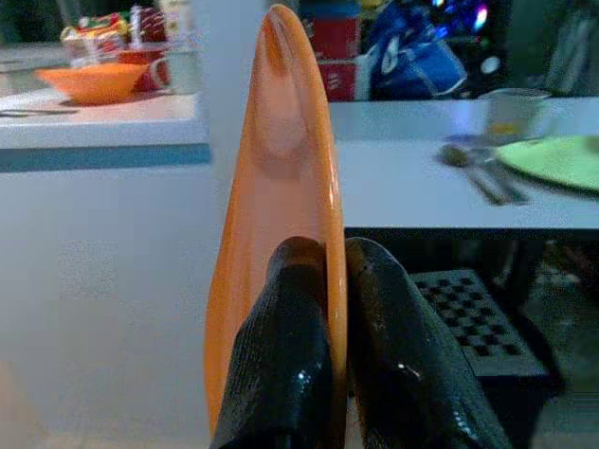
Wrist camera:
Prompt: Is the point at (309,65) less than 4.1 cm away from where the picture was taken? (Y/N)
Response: N.

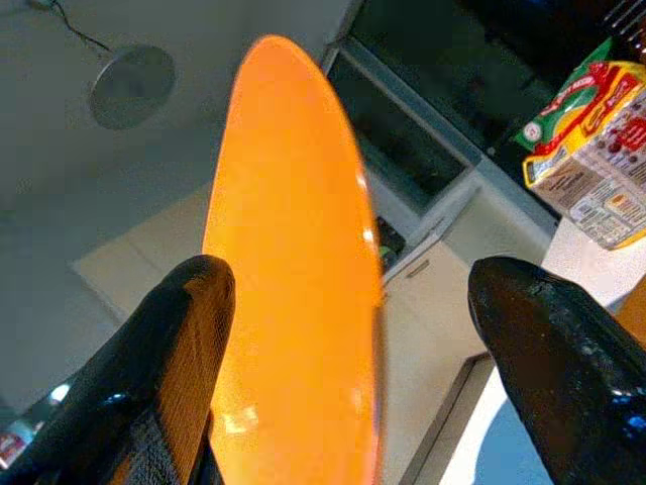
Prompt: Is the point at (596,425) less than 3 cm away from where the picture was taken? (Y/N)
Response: N.

